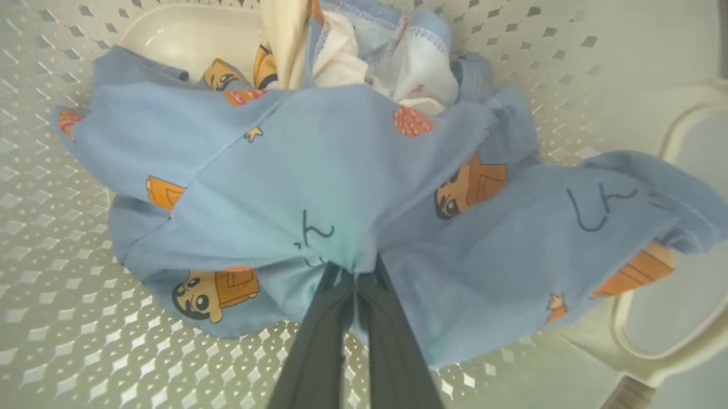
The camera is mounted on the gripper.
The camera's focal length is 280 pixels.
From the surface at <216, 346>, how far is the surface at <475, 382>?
14 cm
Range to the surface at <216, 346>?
15 cm
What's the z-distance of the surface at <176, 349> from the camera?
14 cm
